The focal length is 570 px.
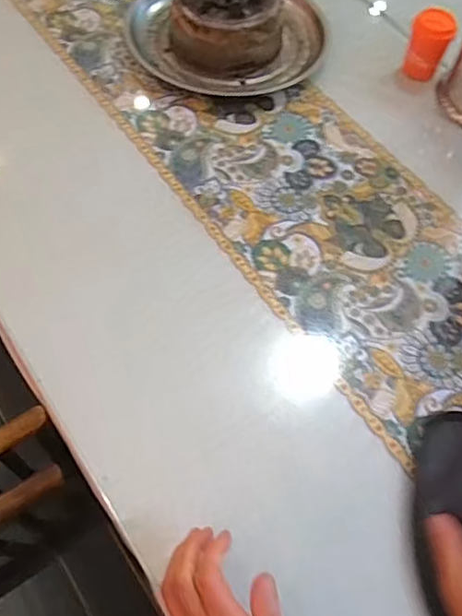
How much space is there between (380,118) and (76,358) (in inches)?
20.38

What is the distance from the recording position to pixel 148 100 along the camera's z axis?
0.750m

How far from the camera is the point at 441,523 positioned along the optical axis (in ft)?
1.546

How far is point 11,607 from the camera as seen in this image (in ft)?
2.469

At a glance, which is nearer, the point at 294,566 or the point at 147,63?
the point at 294,566

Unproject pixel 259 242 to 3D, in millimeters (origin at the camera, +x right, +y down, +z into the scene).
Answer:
(32, -73, 640)

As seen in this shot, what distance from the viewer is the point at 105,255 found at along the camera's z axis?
61.4cm

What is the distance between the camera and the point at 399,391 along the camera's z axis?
554 mm

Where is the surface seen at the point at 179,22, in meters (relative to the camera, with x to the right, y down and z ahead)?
(-0.068, -0.377, 0.759)

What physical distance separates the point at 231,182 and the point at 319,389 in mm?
278

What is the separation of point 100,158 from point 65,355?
10.55 inches

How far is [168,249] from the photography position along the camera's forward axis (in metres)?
0.624

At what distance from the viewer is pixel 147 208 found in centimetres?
65.5

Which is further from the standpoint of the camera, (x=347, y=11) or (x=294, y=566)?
(x=347, y=11)

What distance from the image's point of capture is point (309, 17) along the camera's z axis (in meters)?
0.824

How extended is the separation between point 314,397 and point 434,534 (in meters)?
0.155

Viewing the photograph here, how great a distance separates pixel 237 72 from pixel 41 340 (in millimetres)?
460

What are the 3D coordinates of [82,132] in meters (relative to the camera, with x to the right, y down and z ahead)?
(-0.186, -0.220, 0.724)

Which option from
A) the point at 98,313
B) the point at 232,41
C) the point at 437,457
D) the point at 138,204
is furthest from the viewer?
the point at 232,41

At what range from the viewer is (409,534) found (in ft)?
1.600

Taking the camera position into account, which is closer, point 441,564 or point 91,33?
point 441,564

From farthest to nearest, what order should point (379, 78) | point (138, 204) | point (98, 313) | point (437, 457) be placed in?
point (379, 78) > point (138, 204) > point (98, 313) > point (437, 457)

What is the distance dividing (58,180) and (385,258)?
1.275 ft
